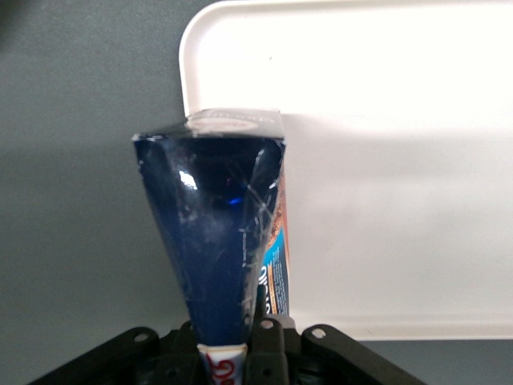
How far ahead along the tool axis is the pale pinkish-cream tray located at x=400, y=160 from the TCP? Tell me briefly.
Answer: Approx. 0.06 m.
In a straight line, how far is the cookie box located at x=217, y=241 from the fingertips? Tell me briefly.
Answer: 0.09 m away.
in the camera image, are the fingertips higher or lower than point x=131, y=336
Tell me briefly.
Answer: In the camera image, the fingertips appear higher than point x=131, y=336.
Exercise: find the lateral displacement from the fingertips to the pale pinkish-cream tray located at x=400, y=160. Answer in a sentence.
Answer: I'd say 0.11 m right.
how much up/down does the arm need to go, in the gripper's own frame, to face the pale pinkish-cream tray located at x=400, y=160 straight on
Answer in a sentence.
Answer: That's 0.07 m up, gripper frame.
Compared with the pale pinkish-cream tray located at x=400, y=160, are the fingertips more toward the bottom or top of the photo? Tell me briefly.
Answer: The fingertips are nearer the bottom of the photo than the pale pinkish-cream tray located at x=400, y=160.
